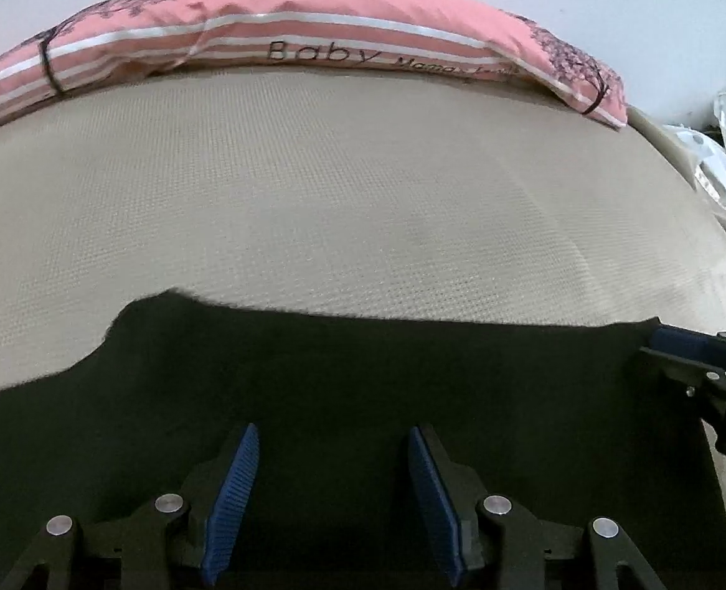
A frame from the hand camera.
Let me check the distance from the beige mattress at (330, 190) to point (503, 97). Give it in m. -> 0.268
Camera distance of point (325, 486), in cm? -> 12.1
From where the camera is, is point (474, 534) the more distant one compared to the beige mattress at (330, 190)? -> no
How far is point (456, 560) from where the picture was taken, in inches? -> 2.5
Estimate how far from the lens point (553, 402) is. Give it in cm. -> 16.1
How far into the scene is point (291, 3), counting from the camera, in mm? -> 232
